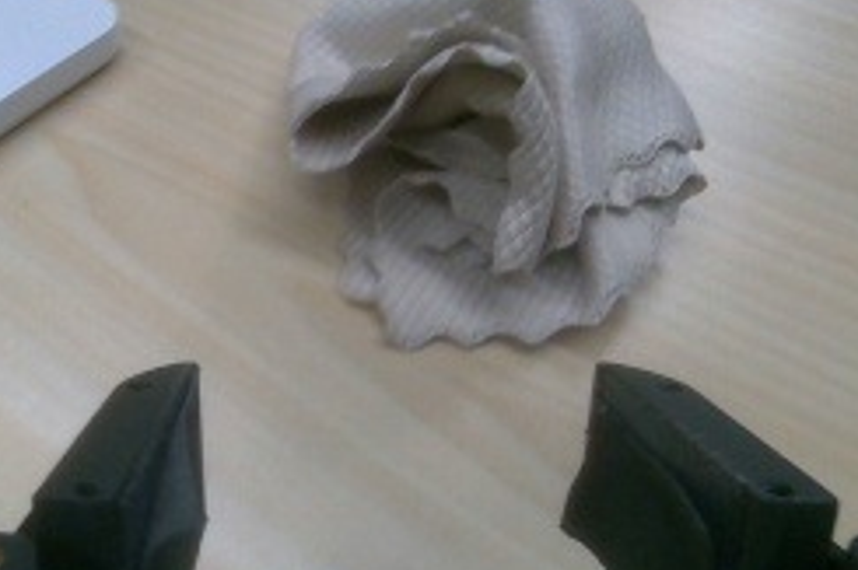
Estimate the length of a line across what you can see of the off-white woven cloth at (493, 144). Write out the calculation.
Physical span: about 8.7 cm
Edges: (352, 196), (671, 79)
Span in the image = sqrt((671 - 352)^2 + (196 - 79)^2) = 340 px
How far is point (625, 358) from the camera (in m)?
0.175
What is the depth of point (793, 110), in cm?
23.8
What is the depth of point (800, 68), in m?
0.253
